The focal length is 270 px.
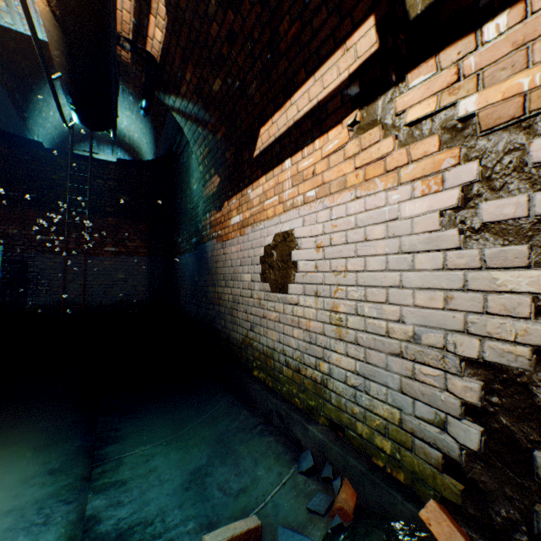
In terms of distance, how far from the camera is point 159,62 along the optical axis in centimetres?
343

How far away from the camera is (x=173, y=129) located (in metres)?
8.25

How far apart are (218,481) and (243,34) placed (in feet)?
12.0

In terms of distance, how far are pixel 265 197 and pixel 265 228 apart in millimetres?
318

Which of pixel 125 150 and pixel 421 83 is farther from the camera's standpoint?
pixel 125 150

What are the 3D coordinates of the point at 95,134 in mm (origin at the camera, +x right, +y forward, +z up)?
(-9947, 15414, 7731)

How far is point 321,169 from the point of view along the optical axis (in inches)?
79.3

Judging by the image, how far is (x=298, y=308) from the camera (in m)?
2.26

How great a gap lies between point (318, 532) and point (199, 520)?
800 millimetres

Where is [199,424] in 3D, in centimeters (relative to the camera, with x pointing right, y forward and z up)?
(-71, 272, -155)

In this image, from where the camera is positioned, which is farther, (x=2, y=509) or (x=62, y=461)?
(x=62, y=461)

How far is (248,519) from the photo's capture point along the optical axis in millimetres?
1564

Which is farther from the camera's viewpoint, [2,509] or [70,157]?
[70,157]

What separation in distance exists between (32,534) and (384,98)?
3.57 meters

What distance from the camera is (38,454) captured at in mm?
2639

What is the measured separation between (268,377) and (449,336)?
6.04ft

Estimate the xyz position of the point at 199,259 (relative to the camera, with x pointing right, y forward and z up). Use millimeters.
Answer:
(-1322, 5066, 198)

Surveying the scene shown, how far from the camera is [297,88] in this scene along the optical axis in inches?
85.0

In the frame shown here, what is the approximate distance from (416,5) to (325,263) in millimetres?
1447

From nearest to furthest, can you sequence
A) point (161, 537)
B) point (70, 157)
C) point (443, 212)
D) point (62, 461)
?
point (443, 212) < point (161, 537) < point (62, 461) < point (70, 157)

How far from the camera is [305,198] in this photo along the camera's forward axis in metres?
2.19

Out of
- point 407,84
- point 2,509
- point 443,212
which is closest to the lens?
point 443,212

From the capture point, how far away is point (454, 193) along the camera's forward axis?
1.20m
